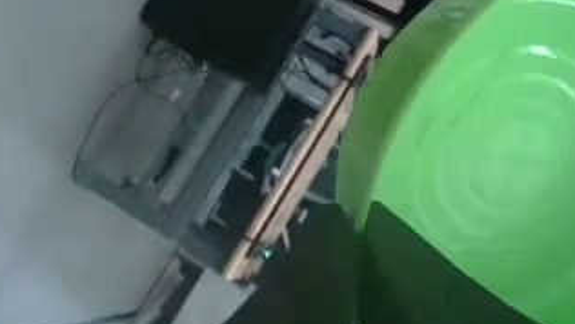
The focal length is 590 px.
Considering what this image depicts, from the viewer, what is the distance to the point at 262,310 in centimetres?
6.6

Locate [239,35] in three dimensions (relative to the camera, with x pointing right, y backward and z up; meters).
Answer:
(-0.190, -2.299, 0.498)

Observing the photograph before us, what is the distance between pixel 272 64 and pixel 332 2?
64.5 cm

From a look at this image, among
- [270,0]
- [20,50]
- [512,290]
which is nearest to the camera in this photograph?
[512,290]

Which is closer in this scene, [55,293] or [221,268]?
[221,268]

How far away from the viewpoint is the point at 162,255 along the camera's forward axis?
4553mm

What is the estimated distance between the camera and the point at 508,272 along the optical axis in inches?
6.39

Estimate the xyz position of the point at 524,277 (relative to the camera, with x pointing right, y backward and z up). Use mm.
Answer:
(65, -163, -32)

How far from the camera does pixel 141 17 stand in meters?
2.369

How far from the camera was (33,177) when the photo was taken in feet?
7.645

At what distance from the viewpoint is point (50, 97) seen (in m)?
2.131

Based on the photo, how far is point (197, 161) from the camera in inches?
105.73

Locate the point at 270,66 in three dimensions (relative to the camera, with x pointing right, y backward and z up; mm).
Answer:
(-68, -2317, 379)

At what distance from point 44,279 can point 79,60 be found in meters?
1.284

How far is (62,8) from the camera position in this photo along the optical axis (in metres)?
1.913

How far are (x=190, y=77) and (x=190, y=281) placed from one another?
2646mm

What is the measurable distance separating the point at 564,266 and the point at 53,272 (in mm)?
3112

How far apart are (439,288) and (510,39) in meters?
0.088

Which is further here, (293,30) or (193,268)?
(193,268)

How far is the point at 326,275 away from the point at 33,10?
1956 mm

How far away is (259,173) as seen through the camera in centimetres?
288.0

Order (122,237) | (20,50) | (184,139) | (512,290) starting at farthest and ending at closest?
(122,237), (184,139), (20,50), (512,290)

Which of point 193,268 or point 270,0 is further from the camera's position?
point 193,268
